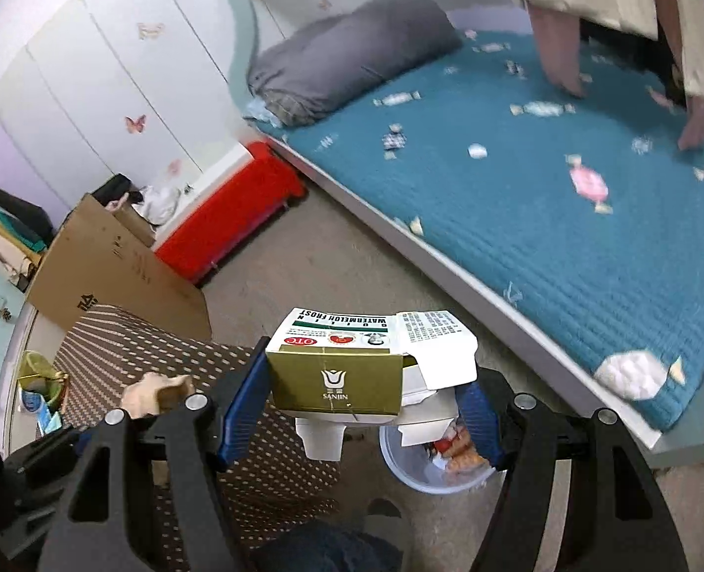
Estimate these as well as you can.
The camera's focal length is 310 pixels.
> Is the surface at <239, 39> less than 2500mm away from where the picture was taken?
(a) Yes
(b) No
a
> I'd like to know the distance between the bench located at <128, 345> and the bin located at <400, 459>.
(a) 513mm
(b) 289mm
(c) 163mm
a
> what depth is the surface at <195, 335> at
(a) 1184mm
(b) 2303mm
a
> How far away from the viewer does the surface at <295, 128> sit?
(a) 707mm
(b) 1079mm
b
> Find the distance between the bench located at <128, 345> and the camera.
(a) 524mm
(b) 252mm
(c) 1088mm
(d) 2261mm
b
